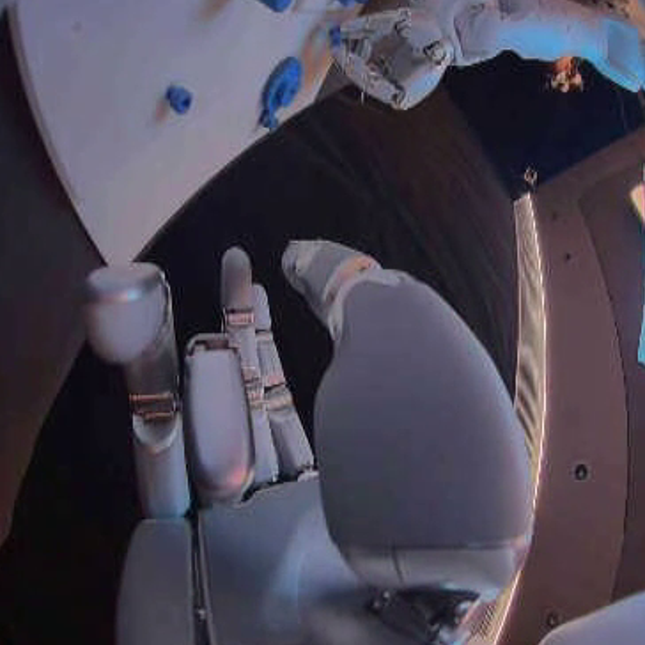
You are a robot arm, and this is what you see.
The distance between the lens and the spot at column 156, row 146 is 136 millimeters.
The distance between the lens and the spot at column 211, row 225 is 259 millimeters.
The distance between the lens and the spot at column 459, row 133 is 1552 millimeters.
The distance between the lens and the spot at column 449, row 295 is 1054 millimeters.
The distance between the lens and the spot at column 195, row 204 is 240 millimeters.
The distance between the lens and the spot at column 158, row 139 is 133 millimeters.
